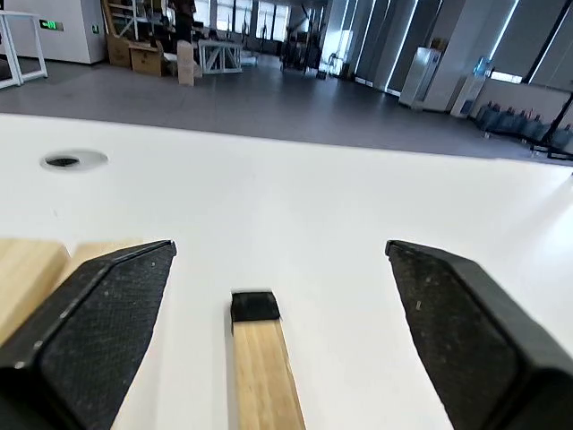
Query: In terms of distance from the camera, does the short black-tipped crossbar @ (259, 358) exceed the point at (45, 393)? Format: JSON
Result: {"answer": true}
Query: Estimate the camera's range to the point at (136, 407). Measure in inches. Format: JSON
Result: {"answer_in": 5}
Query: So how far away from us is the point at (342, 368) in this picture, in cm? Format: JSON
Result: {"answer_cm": 15}
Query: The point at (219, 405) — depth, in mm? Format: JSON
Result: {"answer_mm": 123}
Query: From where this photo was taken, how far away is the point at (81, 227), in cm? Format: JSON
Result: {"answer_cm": 20}
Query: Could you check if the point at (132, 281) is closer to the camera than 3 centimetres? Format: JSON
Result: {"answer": false}
